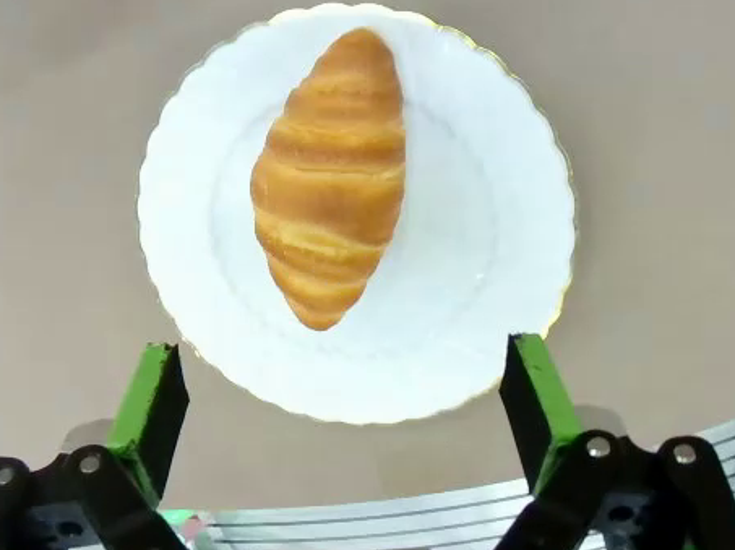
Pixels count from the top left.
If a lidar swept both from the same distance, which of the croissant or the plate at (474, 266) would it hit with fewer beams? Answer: the croissant
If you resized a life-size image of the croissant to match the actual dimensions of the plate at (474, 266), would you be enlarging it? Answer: yes
